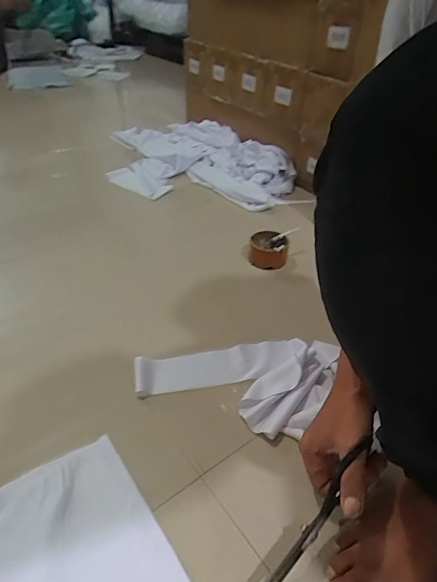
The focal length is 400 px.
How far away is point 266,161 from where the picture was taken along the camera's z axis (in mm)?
1119

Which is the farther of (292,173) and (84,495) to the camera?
(292,173)

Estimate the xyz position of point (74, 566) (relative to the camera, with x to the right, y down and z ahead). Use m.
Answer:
(-0.150, 0.289, 0.422)

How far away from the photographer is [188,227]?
120.5cm

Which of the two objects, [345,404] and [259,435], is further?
[259,435]

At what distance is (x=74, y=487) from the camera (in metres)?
0.469

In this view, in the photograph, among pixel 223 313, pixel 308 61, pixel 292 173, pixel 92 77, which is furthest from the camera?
pixel 92 77

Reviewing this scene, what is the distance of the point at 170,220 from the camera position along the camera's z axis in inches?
45.83

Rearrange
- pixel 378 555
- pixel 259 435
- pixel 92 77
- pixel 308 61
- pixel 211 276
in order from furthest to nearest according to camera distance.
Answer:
pixel 92 77, pixel 211 276, pixel 308 61, pixel 259 435, pixel 378 555

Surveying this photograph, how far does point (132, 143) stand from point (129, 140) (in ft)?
0.055

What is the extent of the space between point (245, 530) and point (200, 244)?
89.6 centimetres

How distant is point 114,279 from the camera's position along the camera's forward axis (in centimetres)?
118.9

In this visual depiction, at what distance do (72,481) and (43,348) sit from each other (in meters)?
0.813

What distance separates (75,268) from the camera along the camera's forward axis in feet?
3.658

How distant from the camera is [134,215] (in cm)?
112.3

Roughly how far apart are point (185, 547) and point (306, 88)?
1021mm

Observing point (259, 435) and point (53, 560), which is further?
point (259, 435)

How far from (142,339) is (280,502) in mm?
925

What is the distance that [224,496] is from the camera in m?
0.480

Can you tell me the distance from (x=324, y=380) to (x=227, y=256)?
28.74 inches

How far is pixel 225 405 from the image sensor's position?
58.2cm

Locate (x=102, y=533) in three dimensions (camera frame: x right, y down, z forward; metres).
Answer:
(-0.127, 0.266, 0.440)

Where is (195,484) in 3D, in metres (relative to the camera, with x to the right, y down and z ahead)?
(-0.027, 0.235, 0.488)
